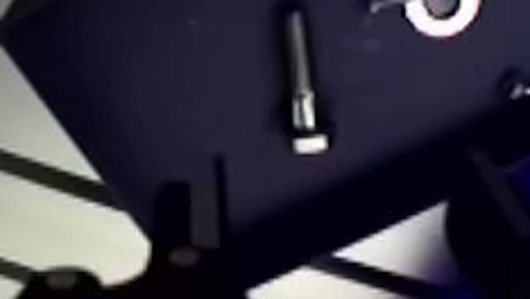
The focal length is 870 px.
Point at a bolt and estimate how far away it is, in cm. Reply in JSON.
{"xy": [311, 141], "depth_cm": 27.8}
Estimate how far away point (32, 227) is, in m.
0.33
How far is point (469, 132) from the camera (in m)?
0.29
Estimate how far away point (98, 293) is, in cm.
12.7
